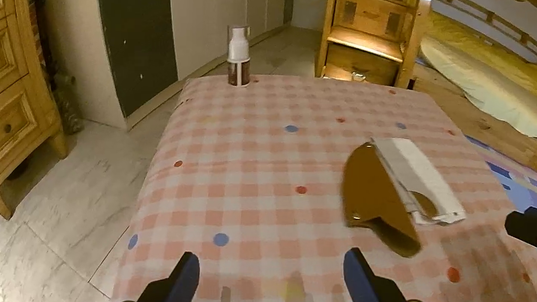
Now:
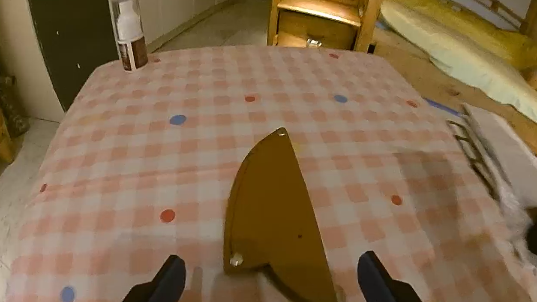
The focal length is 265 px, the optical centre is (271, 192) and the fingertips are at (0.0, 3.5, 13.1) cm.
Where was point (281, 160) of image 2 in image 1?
[371, 162]
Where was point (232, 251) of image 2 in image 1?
[353, 211]
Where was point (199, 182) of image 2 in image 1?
[318, 171]
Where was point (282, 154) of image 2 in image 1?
[372, 159]
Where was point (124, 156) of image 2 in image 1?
[255, 148]
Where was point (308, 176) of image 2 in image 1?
[390, 175]
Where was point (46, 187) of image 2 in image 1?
[182, 163]
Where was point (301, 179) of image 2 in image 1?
[388, 176]
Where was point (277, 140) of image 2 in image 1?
[366, 149]
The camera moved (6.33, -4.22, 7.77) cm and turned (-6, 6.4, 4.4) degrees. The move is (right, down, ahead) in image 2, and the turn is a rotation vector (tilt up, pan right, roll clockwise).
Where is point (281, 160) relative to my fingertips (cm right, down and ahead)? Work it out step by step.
Same point in image 1: (371, 162)
Lens distortion: too large to triangulate
Depth by eye ~ 18.3 cm
Right of the camera = (x - centre x) * depth / focal length = (281 - 271) * 18.3 / 265 = 0.7 cm
Down from the camera = (y - centre y) * depth / focal length = (160 - 192) * 18.3 / 265 = -2.2 cm
From the fingertips = (right, down, depth) - fingertips = (0.7, -2.2, 18.3) - (0.0, 3.5, 13.1) = (0.7, -5.7, 5.2) cm
Would closing now pinch that exact spot? no
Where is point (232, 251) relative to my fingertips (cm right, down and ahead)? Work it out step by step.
Same point in image 1: (353, 211)
Lens distortion: small
Without the rotation = (353, 211) rotated by (6, -6.4, -4.4) degrees = (322, 178)
Shift in x = 322 - 232 = 90 px
Pixels from centre = 322 - 271 = 51 px
Depth = (focal length * move right - pixels from centre * move ahead) / shift = (265 * 6.33 - 51 * 7.77) / 90 = (1677.45 - 396.27) / 90 = 1281.18 / 90 = 14.2 cm
Right of the camera = (x - centre x) * depth / focal length = (232 - 271) * 14.2 / 265 = -2.1 cm
Down from the camera = (y - centre y) * depth / focal length = (251 - 192) * 14.2 / 265 = 3.2 cm
From the fingertips = (right, down, depth) - fingertips = (-2.1, 3.2, 14.2) - (0.0, 3.5, 13.1) = (-2.1, -0.3, 1.1) cm
Would closing now pinch that exact spot? maybe
